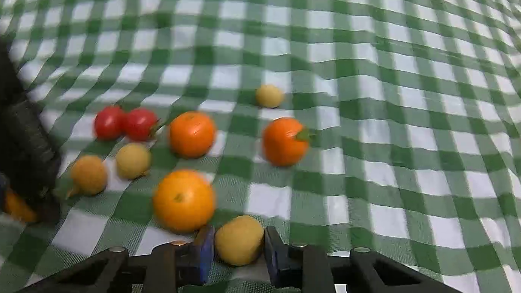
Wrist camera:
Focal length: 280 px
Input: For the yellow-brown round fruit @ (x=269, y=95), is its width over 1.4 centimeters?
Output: Yes
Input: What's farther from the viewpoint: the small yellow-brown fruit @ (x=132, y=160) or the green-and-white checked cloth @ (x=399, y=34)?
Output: green-and-white checked cloth
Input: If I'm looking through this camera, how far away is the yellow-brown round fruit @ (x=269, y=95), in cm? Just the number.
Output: 29.3
